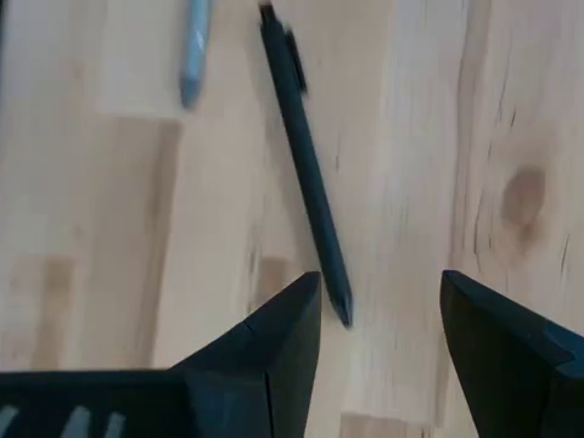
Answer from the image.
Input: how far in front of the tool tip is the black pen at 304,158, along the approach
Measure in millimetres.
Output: 73 mm.
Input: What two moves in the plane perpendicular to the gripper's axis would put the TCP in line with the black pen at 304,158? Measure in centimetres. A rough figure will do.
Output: Shift 3 cm left and 2 cm up.
